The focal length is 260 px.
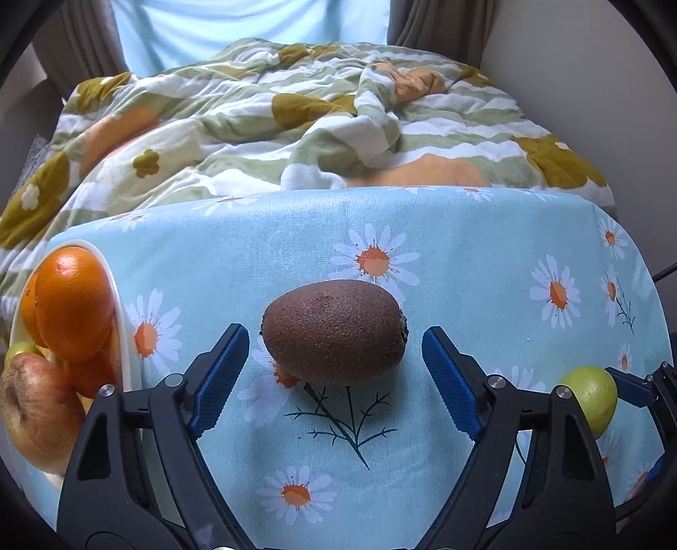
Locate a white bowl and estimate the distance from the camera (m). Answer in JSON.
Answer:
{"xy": [125, 334], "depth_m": 0.093}

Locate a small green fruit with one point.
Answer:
[19, 349]

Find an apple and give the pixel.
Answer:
(38, 411)

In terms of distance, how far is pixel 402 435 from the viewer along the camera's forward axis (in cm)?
10.8

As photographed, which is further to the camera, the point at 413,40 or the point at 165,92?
the point at 413,40

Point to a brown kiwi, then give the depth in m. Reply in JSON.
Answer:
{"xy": [334, 332], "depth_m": 0.101}

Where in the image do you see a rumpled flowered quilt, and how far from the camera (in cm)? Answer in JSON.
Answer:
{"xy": [296, 114], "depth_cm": 47.2}

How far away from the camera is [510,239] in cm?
16.3

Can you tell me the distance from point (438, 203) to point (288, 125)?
1.383 ft

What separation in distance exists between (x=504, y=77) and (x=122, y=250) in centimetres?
130.7

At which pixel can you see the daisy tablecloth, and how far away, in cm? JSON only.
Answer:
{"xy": [466, 262], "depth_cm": 15.4}

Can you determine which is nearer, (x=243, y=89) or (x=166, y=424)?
(x=166, y=424)

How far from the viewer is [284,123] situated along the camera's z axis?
1.568 ft

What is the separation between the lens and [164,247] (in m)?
0.156

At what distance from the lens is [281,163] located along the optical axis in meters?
0.439

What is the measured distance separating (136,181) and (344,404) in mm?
571

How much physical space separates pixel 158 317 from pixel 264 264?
0.259 feet

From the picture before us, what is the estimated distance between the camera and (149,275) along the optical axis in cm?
14.6

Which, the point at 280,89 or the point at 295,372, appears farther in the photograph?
the point at 280,89

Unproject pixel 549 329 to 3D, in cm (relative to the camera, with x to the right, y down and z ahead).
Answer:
(14.6, 4.9, 13.1)

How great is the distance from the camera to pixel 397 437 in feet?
0.352

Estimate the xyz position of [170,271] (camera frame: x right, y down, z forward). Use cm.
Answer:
(-11.1, 0.8, 14.8)

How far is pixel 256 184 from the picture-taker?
38.9cm
